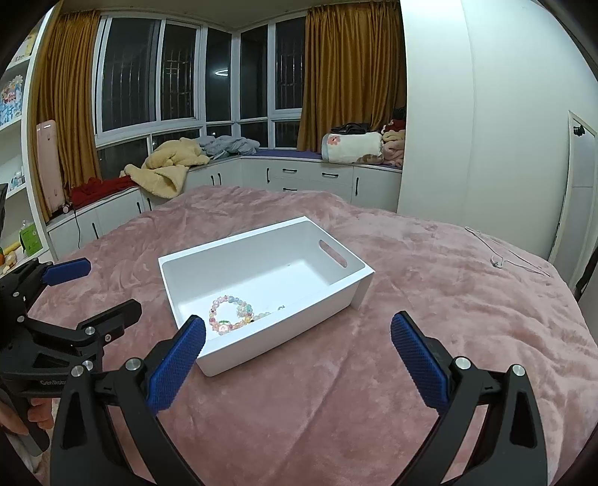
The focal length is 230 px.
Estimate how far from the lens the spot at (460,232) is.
The depth of the spot at (460,232) is 25.6 in.
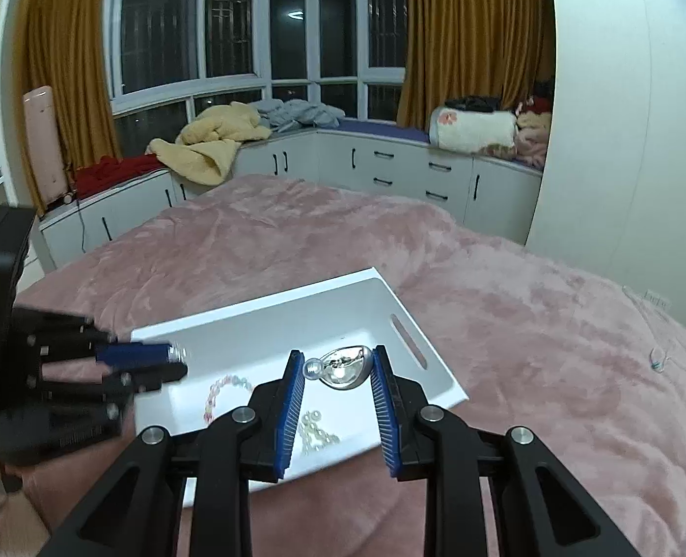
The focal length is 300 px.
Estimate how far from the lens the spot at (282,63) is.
The depth of the spot at (282,63) is 80.9 in.
